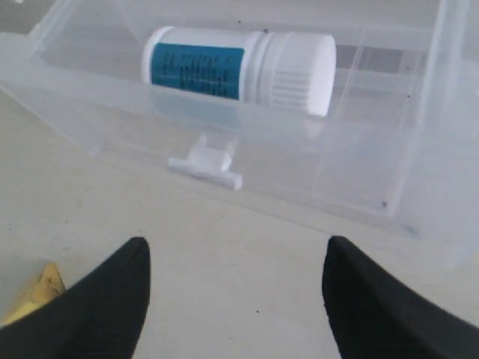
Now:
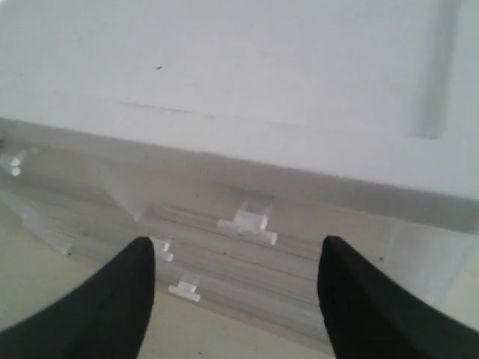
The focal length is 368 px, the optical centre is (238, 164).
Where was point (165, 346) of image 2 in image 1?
[187, 212]
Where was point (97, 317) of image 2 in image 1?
on the gripper
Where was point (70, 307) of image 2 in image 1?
on the gripper
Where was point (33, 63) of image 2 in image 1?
out of view
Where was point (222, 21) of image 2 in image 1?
out of view
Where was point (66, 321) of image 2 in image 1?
on the gripper
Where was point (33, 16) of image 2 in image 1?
out of view
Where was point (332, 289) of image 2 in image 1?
on the gripper
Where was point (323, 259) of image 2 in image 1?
on the gripper
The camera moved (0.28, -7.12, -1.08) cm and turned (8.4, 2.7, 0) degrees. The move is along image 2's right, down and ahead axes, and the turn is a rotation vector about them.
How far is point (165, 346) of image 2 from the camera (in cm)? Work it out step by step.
Same point in image 1: (187, 212)
Lens distortion: small
Corrected for the turn = (187, 212) rotated by (-8.4, -2.7, 0) degrees = (167, 269)
Disparity in y = 269 - 346 = -77 px
Pixels from centre = 269 - 164 = 105 px
Depth = (focal length · move down - pixels from centre · move ahead) / disparity = (368 · (-7.12) - 105 · (-1.08)) / (-77) = (-2620.16 - (-113.4)) / (-77) = -2506.76 / (-77) = 32.6 cm
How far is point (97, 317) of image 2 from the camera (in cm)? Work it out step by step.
Same point in image 1: it moves with the camera, so can't triangulate
Depth by eye ≈ 7.7 cm
